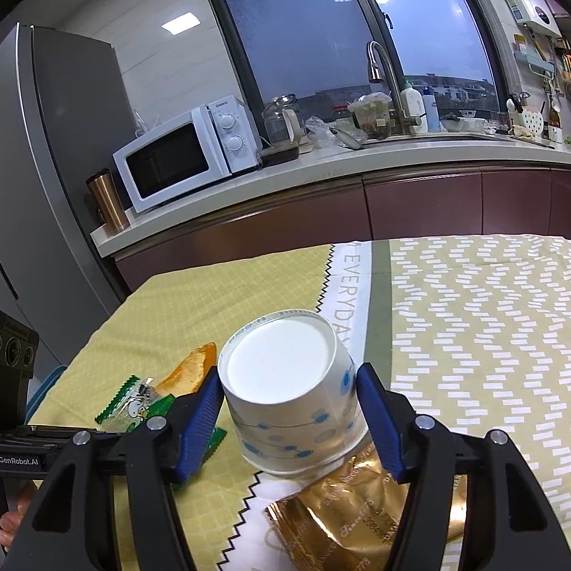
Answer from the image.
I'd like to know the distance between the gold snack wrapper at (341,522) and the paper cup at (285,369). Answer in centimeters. 8.6cm
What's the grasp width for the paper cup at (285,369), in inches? 2.2in
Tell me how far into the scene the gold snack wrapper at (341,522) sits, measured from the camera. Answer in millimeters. 98mm
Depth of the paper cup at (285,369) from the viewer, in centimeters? 10.5cm
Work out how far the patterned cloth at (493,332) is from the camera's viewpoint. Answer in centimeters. 17.3cm
